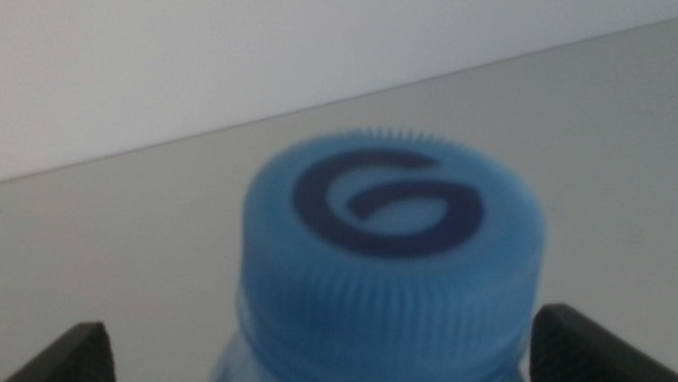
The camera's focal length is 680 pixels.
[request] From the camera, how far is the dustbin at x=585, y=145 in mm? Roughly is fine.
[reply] I don't see any dustbin in this image.
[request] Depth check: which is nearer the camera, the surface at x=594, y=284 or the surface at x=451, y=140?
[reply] The surface at x=594, y=284 is in front.
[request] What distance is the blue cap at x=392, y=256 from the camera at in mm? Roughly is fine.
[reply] Roughly 319 mm.
